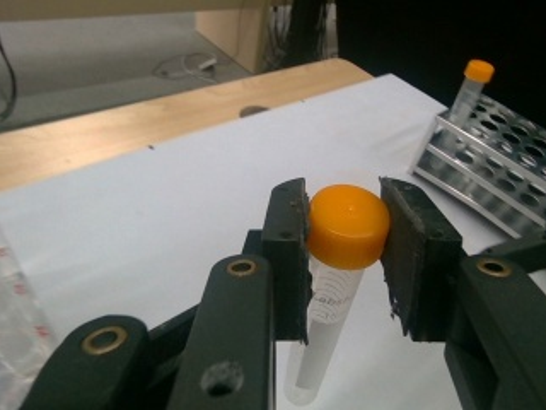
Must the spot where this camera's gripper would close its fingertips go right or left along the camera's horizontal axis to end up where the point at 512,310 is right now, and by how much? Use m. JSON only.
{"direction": "right", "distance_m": 0.019}

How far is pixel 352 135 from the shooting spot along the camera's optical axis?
1.399 ft

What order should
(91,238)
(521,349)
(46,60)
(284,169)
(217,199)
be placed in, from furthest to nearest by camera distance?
(46,60)
(284,169)
(217,199)
(91,238)
(521,349)

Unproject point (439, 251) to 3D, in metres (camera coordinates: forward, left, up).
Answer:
(0.073, -0.034, -0.010)

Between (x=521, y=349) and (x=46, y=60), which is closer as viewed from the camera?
(x=521, y=349)

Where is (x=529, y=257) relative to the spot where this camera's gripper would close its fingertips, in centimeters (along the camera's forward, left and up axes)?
(7.1, -11.5, -2.1)

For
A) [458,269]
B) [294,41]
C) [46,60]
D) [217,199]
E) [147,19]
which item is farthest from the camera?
[147,19]

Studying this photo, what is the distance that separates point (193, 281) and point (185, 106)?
257mm

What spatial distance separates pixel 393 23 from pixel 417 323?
1.322 m

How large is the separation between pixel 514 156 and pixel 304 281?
0.311m

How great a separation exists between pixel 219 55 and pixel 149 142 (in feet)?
5.932

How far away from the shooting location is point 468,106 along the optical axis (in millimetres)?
324

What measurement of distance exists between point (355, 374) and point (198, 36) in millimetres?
2268

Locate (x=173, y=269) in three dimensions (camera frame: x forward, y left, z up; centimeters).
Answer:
(26.7, 7.0, -4.5)

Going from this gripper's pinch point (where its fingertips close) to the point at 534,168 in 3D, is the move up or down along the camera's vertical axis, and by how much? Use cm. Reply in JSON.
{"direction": "up", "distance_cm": 3.8}

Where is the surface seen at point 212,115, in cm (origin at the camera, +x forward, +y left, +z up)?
(44.5, 7.1, 10.6)

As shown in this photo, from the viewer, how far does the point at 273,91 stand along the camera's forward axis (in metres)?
0.510

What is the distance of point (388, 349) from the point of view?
0.810 ft

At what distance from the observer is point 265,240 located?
7.7cm

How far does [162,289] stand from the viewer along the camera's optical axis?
10.04 inches

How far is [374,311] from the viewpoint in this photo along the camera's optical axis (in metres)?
0.266

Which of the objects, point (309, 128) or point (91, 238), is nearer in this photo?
point (91, 238)

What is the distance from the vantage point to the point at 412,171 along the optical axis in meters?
0.386

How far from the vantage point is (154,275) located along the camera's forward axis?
26.1 cm

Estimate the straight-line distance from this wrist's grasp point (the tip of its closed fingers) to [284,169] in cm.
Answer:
25.4

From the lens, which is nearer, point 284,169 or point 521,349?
point 521,349

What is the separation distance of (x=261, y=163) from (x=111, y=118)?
6.92 inches
